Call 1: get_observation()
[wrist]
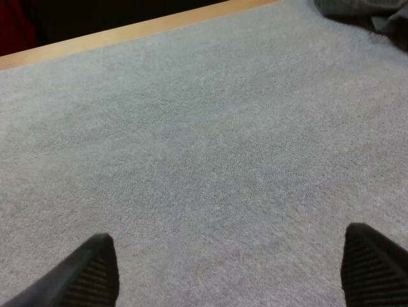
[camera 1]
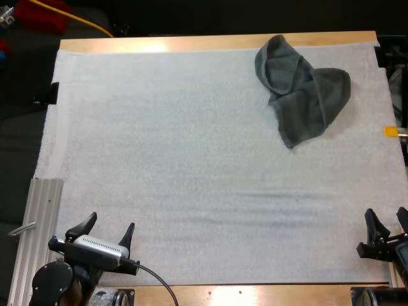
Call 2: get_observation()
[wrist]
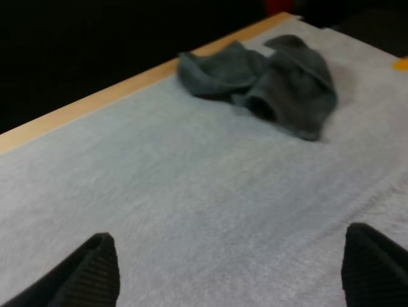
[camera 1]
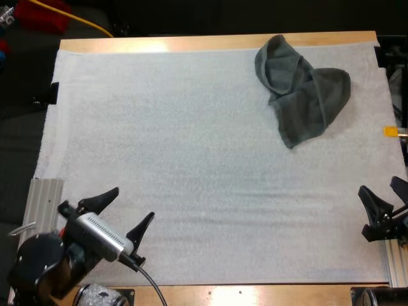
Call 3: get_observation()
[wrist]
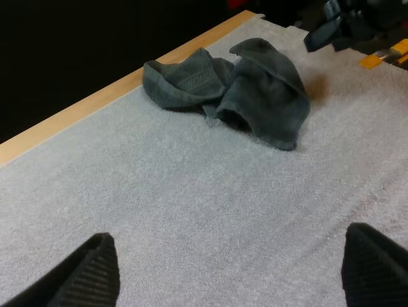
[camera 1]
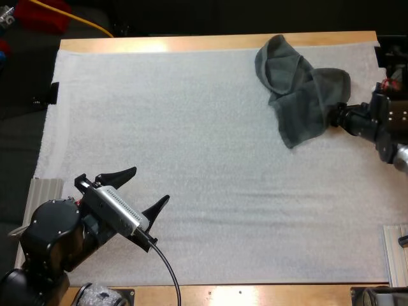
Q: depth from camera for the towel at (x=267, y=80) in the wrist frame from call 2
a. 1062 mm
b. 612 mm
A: b
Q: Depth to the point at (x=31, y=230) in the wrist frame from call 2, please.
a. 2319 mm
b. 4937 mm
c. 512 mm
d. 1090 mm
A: c
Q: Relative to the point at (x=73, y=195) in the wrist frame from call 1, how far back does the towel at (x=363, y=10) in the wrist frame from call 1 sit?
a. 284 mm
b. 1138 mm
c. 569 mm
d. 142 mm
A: d
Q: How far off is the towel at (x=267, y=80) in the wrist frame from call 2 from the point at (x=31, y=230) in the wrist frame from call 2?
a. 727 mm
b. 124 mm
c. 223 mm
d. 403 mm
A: d
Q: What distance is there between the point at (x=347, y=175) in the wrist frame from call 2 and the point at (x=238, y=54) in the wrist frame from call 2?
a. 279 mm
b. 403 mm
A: a
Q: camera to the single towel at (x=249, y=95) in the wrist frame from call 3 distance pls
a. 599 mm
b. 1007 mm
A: a
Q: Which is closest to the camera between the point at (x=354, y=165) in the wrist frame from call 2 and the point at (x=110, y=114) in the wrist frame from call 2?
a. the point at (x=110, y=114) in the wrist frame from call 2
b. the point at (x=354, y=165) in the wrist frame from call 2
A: b
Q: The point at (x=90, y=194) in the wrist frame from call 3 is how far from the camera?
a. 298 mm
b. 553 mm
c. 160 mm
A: b
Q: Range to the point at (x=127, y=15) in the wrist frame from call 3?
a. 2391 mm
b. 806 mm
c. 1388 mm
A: b
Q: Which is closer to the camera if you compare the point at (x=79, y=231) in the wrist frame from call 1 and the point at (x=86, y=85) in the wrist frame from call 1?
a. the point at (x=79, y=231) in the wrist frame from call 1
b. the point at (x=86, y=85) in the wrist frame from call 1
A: a
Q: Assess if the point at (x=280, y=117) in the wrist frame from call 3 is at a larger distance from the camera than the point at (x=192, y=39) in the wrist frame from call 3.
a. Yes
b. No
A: b
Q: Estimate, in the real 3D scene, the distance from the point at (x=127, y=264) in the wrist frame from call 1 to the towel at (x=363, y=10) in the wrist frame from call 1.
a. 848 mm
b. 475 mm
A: b
